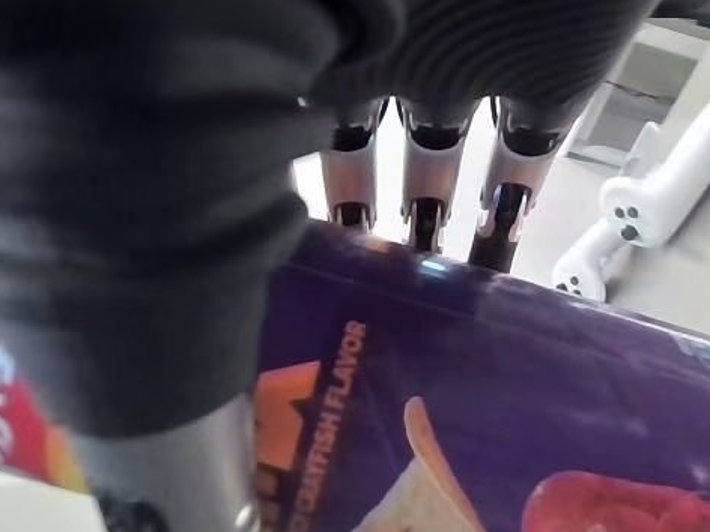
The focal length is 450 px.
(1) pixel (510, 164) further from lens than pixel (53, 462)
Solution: Yes
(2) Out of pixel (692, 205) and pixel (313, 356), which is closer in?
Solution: Pixel (313, 356)
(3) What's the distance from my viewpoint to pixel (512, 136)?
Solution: 4.4 inches
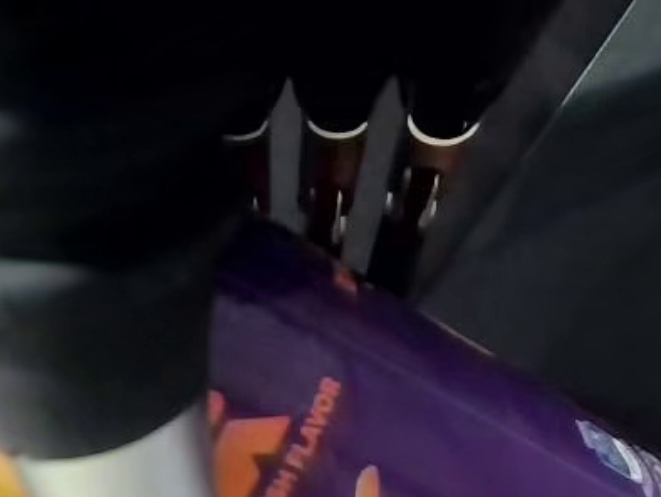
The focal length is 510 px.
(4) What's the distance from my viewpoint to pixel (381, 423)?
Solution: 3.4 inches
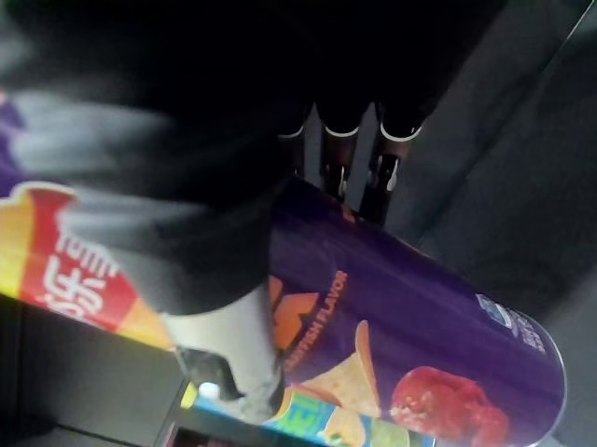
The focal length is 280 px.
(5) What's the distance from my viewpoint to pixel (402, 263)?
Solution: 3.7 inches
